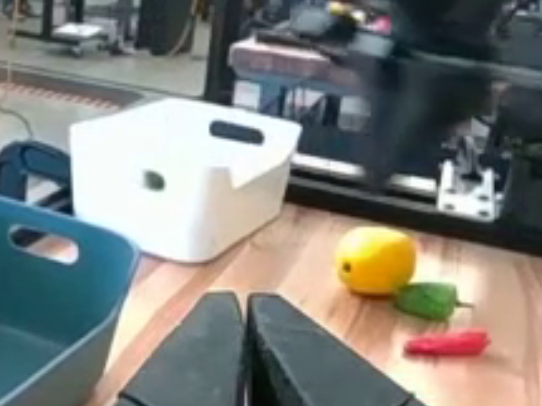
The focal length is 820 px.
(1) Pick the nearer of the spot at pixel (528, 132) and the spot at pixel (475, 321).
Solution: spot at pixel (475, 321)
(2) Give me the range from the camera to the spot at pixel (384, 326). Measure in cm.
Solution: 56.6
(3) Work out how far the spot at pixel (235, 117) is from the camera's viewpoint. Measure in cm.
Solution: 76.4
